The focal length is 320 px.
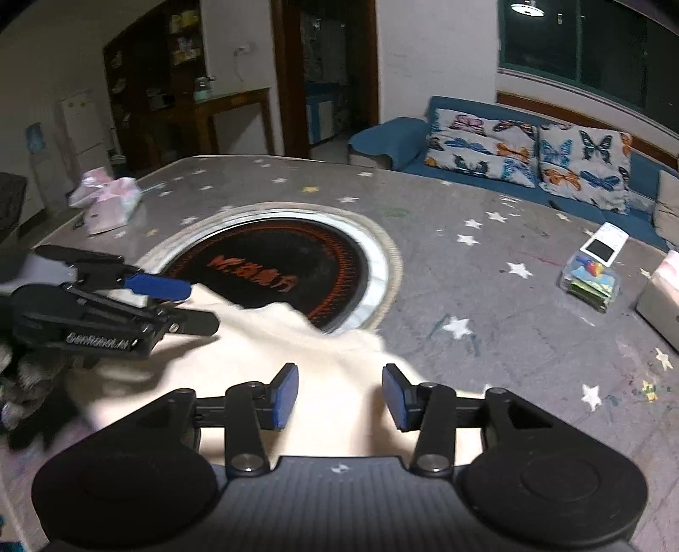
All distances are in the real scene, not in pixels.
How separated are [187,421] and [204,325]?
0.492 ft

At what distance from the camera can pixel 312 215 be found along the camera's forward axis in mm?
407

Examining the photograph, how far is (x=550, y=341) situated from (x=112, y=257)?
363mm

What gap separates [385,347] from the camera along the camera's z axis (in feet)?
0.74

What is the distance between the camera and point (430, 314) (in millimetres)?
252

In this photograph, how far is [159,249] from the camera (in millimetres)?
366

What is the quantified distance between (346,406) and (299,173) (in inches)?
18.13

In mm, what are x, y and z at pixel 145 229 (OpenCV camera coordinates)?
(-302, -101, 418)

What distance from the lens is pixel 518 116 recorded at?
1400 mm

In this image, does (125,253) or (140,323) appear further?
(125,253)

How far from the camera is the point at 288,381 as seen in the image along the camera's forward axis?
0.12m

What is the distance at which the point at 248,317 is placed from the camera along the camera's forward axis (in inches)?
9.69

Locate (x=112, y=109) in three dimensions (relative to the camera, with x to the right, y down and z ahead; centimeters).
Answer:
(-319.0, -259.5, 299.8)

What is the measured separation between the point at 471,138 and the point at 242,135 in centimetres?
197.9

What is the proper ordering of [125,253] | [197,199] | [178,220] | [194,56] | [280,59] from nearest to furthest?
[125,253], [178,220], [197,199], [280,59], [194,56]

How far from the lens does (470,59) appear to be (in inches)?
56.03

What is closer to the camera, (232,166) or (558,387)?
(558,387)

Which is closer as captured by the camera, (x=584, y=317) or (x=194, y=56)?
(x=584, y=317)

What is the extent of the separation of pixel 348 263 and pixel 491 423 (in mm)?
263

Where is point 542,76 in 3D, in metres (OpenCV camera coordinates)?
(1.572, -1.674, 1.610)

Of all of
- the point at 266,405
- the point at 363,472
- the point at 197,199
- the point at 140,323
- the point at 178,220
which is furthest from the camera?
the point at 197,199

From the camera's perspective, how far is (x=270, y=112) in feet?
7.53

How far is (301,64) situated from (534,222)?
2647 millimetres
